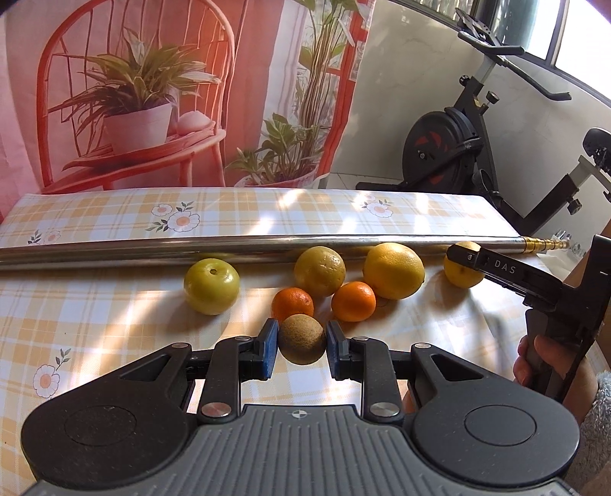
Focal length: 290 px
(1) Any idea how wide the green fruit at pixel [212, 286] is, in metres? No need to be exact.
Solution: 0.05 m
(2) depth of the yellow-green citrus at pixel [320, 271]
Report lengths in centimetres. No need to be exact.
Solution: 24 cm
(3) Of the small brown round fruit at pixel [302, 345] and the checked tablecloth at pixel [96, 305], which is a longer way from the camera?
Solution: the checked tablecloth
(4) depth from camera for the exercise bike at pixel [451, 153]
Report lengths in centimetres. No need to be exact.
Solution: 99 cm
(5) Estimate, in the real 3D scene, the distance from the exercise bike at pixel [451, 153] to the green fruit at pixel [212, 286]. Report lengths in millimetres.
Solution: 1132 mm
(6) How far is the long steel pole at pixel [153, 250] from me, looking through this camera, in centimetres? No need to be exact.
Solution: 24 cm
